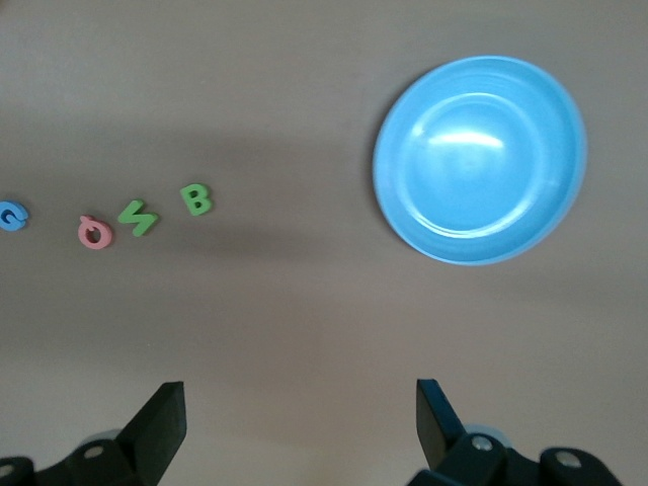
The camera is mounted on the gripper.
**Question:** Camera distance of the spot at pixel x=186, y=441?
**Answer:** 503mm

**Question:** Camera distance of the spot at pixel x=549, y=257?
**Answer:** 421mm

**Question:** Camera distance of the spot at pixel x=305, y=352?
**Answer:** 461mm

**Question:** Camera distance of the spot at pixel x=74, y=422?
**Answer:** 499mm

